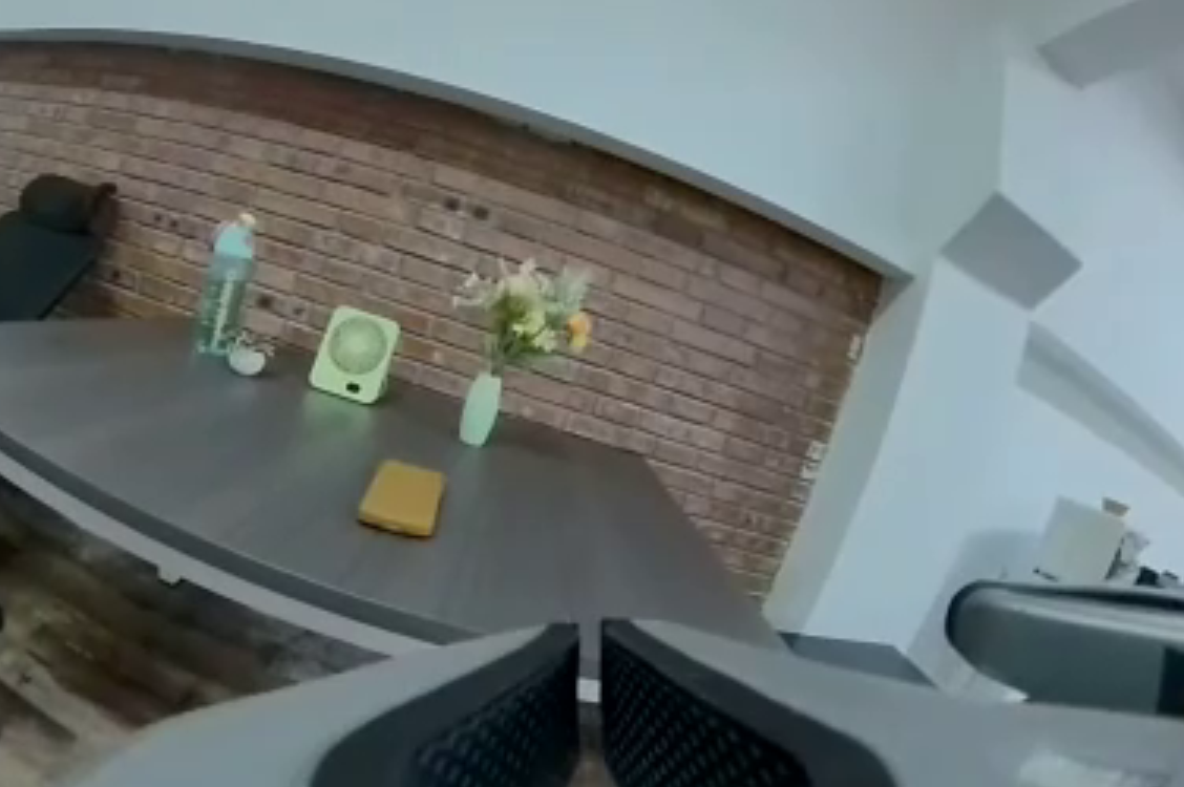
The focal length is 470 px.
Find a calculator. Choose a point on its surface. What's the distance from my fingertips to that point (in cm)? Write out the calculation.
Where the fingertips would meet: at (632, 609), depth ≈ 11.0 cm
Calculator: at (398, 502), depth ≈ 47.8 cm
Forward = object depth − fingertip depth = 47.8 − 11.0 = 36.8 cm
Right of the fingertips ≈ -22.3 cm
Down from the fingertips ≈ 6.5 cm
Total distance = √(forward² + right² + down²) = √(36.8² + (-22.3)² + 6.5²) = 43.5 cm
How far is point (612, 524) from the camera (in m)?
0.670
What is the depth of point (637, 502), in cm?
80.2
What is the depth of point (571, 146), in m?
1.076
